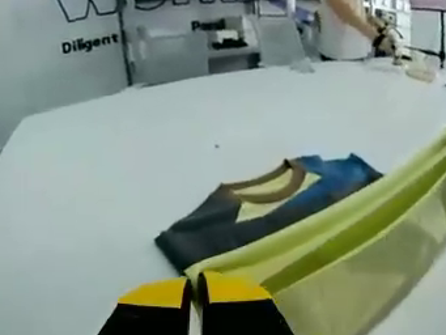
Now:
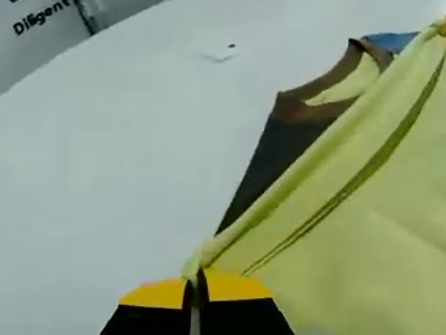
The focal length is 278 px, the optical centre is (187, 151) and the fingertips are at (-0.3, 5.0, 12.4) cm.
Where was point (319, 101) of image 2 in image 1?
[241, 192]
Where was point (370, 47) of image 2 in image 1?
[296, 166]
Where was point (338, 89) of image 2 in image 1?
[257, 188]
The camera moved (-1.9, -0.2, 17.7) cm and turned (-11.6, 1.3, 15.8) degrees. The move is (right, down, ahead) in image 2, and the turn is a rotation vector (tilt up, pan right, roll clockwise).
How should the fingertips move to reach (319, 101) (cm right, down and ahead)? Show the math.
Same point in image 1: (241, 192)
Lens distortion: too large to triangulate
Estimated depth ≈ 18.7 cm
Right of the camera ≈ 9.8 cm
Down from the camera ≈ -3.7 cm
From the fingertips = (right, down, depth) − fingertips = (9.8, -3.7, 18.7) − (-0.3, 5.0, 12.4) = (10.1, -8.7, 6.3) cm
Between the fingers? no
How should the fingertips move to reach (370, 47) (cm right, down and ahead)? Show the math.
Same point in image 1: (296, 166)
Lens distortion: too large to triangulate
Estimated depth ≈ 21.3 cm
Right of the camera ≈ 17.8 cm
Down from the camera ≈ -10.0 cm
From the fingertips = (right, down, depth) − fingertips = (17.8, -10.0, 21.3) − (-0.3, 5.0, 12.4) = (18.1, -15.0, 8.9) cm
Between the fingers? no
